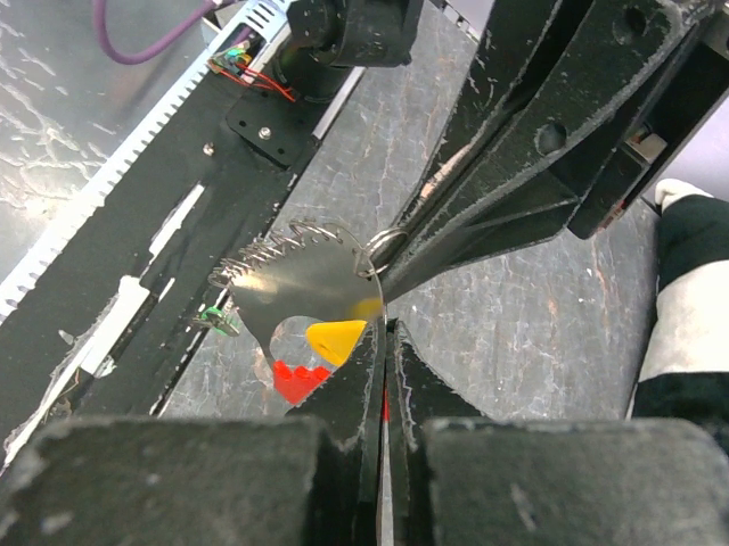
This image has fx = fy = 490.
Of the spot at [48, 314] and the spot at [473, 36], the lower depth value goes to the spot at [48, 314].
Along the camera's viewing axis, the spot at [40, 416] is 33 centimetres out.
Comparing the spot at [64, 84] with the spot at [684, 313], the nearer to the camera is the spot at [64, 84].
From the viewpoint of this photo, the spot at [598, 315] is 62 centimetres away.
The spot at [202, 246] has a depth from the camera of 41 centimetres.
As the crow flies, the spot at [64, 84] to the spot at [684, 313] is 69 centimetres.
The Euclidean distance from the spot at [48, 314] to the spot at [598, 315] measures 59 centimetres.
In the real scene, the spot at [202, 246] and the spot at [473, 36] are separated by 46 centimetres, point to point.
